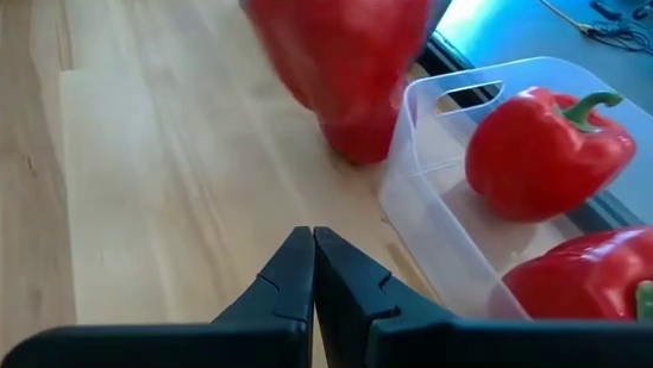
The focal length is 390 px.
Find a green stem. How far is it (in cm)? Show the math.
Pixel: (577, 112)
Edge pixels: (574, 126), (603, 92)
Size in the image = sqrt((603 - 574)^2 + (126 - 92)^2) = 45 px
Real size ≈ 2.4 cm
Depth = focal length * real size / size in the image = 390 * 2.4 / 45 = 20.8 cm
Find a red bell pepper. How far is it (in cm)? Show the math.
Pixel: (548, 153)
Edge pixels: (512, 98), (588, 196)
Size in the image = sqrt((588 - 512)^2 + (196 - 98)^2) = 124 px
Real size ≈ 6.8 cm
Depth = focal length * real size / size in the image = 390 * 6.8 / 124 = 21.4 cm
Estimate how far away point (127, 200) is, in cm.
24.3
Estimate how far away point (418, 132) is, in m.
0.32
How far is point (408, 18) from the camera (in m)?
0.14
